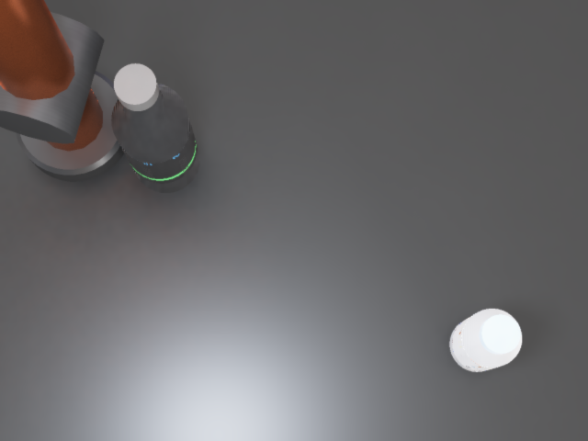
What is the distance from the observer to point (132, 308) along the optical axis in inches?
39.84

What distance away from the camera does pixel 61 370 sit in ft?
3.285

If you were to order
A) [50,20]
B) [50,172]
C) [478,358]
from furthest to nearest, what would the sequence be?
[50,172]
[478,358]
[50,20]

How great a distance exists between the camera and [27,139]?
3.289ft

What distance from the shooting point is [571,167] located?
1.040 m

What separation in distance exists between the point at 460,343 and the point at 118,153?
340 mm

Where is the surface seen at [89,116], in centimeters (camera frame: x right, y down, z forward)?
(-16.9, -8.6, 95.3)

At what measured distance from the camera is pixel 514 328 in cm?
89.8

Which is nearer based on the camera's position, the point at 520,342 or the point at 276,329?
the point at 520,342

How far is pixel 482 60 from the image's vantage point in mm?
1057

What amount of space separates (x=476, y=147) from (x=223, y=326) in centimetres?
27.9

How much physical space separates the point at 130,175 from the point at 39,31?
29.6 centimetres

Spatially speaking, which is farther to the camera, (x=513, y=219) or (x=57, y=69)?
(x=513, y=219)

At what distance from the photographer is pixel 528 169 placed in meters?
1.039

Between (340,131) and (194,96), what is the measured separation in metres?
0.137

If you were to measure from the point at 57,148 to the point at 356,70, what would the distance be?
27.8 cm

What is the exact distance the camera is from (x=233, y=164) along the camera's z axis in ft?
3.400

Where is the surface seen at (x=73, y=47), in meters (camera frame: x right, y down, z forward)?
(-0.165, -0.130, 0.863)

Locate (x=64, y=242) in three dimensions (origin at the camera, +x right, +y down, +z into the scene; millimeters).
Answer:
(-203, 19, 1022)

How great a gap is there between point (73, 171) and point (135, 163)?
0.091 meters

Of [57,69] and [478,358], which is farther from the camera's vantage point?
[478,358]

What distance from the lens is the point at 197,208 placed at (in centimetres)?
102.9

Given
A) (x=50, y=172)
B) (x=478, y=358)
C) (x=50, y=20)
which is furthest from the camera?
(x=50, y=172)
